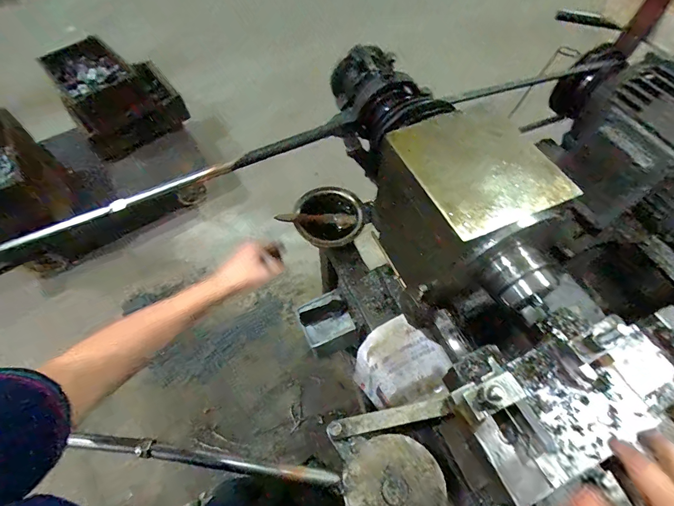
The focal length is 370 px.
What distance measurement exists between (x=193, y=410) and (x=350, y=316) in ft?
2.804

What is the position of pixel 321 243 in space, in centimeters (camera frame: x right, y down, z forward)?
(-2.9, -1.7, 68.4)

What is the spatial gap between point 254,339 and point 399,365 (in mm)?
903

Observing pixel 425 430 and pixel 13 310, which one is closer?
pixel 425 430

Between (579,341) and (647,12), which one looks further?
(647,12)

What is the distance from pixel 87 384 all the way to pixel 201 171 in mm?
309

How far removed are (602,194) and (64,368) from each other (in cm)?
74.2

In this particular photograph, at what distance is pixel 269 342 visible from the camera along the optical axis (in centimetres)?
137.6

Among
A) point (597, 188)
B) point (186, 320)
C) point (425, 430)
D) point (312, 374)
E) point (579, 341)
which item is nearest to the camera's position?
point (579, 341)

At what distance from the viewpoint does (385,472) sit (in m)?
0.377

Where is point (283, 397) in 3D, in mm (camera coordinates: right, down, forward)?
(-187, 499, 1274)

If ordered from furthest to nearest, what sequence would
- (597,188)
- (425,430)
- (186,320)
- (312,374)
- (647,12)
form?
(312,374) > (647,12) > (597,188) > (186,320) > (425,430)

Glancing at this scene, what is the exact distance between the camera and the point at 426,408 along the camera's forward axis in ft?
1.320

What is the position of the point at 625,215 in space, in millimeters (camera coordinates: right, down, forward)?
(425, -55, 542)

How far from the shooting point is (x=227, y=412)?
1.246 meters

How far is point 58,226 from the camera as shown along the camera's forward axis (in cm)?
52.3

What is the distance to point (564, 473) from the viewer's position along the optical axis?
0.345 m

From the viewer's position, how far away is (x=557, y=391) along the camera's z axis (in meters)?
0.386

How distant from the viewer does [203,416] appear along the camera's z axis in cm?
122.6

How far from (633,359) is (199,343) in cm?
122.4

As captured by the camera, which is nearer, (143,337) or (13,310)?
(143,337)

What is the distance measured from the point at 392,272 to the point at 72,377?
485mm

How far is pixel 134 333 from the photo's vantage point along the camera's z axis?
442 mm
